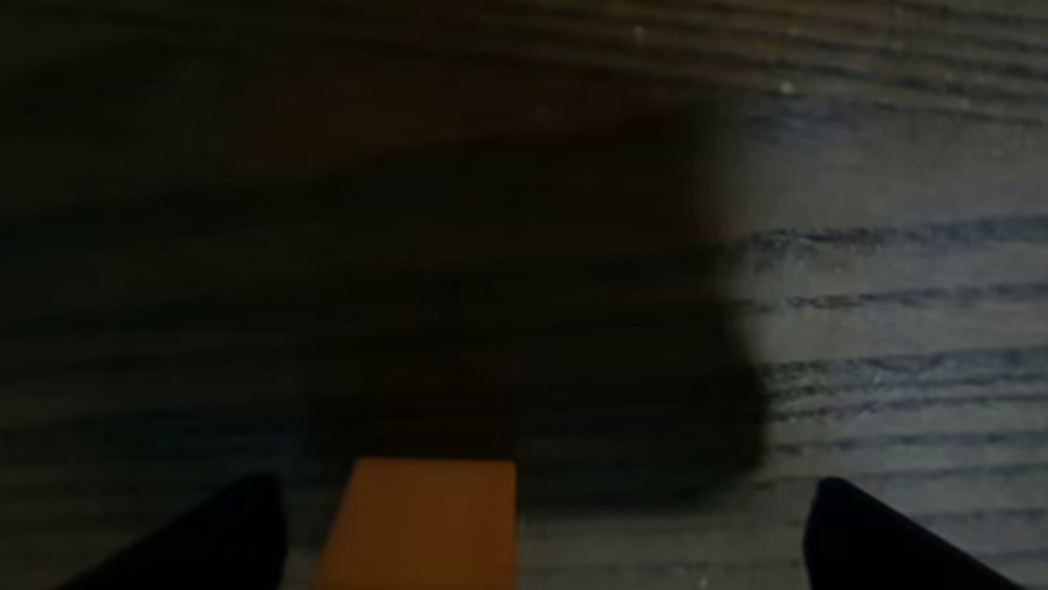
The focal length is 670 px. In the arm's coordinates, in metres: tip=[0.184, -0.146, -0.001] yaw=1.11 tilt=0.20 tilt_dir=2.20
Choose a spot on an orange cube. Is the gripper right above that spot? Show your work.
Orange cube: pixel (418, 547)
Spot straight below the gripper: (537, 516)
Error right in the image ≈ -0.017 m
Error up in the image ≈ 0.000 m
Image right, in the arm's axes = (cos(yaw), sin(yaw)) = (cos(1.11), sin(1.11)) = (0.445, 0.896)
Image up, in the arm's axes = (-sin(yaw), cos(yaw)) = (-0.896, 0.445)
Move = error right × image right + error up × image up = -0.017 × (0.445, 0.896) + 0.000 × (-0.896, 0.445) = (-0.008, -0.015) m
Target = tip + move = (0.184, -0.146) + (-0.008, -0.015) = (0.176, -0.161) m
Distance to move = √((-0.008)² + (-0.015)²) = 0.017 m
Lined up (within 0.02 m)? 0.017 < 0.02, so yes
